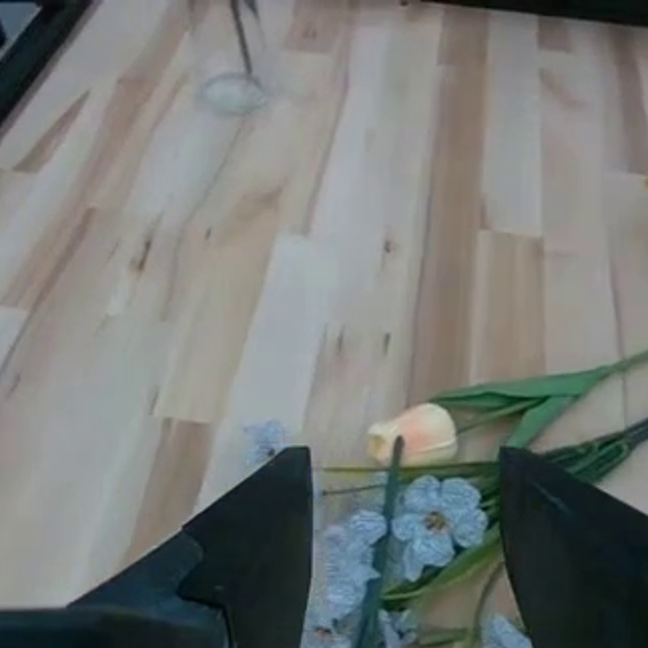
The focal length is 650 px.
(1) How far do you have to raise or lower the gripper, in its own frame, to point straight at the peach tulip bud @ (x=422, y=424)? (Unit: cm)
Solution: 8.2 down
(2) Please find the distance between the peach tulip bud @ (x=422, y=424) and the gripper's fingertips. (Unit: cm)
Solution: 21.8
